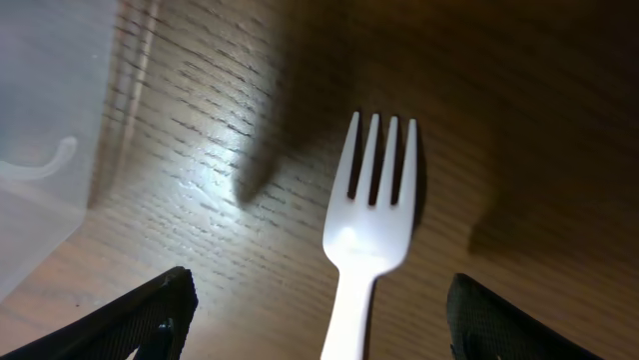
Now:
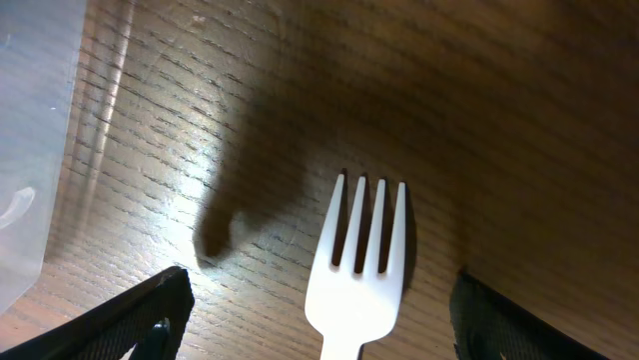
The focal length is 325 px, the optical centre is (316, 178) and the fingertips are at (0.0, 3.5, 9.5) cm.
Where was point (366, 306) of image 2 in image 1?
[379, 241]
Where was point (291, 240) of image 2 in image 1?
[309, 179]
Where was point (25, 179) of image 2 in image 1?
[68, 128]
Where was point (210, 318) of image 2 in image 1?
[234, 258]
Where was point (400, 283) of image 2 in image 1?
[411, 218]
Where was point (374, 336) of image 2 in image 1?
[386, 268]
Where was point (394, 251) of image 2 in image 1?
[405, 185]
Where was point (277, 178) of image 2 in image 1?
[296, 118]
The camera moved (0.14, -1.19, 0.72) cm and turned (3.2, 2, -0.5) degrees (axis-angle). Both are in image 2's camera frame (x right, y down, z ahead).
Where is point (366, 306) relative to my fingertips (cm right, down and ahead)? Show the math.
Match in image 1: (379, 241)
Lens distortion: small
Without the rotation = (379, 241) rotated by (-3.2, -2, 0.5) degrees = (367, 260)
Parallax in y = 260 - 306 = -46 px
Pixels from centre = 260 - 178 = 82 px
Depth = (focal length * move down - pixels from centre * move ahead) / parallax = (325 * (-1.19) - 82 * 0.72) / (-46) = (-386.75 - 59.04) / (-46) = -445.79 / (-46) = 9.7 cm
Right of the camera = (x - centre x) * depth / focal length = (366 - 316) * 9.7 / 325 = 1.5 cm
Down from the camera = (y - centre y) * depth / focal length = (306 - 178) * 9.7 / 325 = 3.8 cm
Offset = (right, down, depth) - fingertips = (1.5, 3.8, 9.7) - (0.0, 3.5, 9.5) = (1.5, 0.3, 0.2) cm
If I closed now, would that point be between the fingertips? yes
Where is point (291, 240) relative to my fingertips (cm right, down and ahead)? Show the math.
Match in image 1: (309, 179)
Lens distortion: small
Without the rotation = (309, 179) rotated by (-3.2, -2, 0.5) degrees = (298, 197)
Parallax in y = 197 - 240 = -43 px
Pixels from centre = 197 - 178 = 19 px
Depth = (focal length * move down - pixels from centre * move ahead) / parallax = (325 * (-1.19) - 19 * 0.72) / (-43) = (-386.75 - 13.68) / (-43) = -400.43 / (-43) = 9.3 cm
Right of the camera = (x - centre x) * depth / focal length = (291 - 316) * 9.3 / 325 = -0.7 cm
Down from the camera = (y - centre y) * depth / focal length = (240 - 178) * 9.3 / 325 = 1.8 cm
Offset = (right, down, depth) - fingertips = (-0.7, 1.8, 9.3) - (0.0, 3.5, 9.5) = (-0.7, -1.7, -0.2) cm
If I closed now, would that point be between the fingertips? maybe
